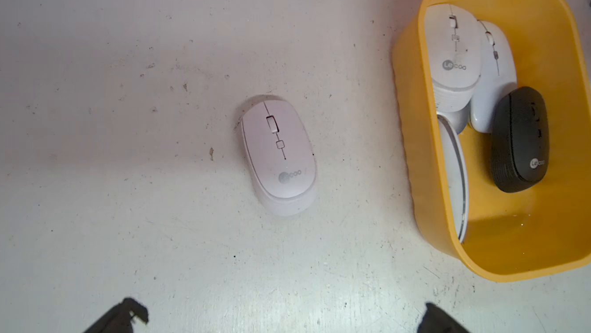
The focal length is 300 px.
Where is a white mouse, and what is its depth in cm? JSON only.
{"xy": [278, 147], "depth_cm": 25.6}
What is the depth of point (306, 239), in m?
0.280
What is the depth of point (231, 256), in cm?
26.8
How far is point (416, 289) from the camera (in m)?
0.290
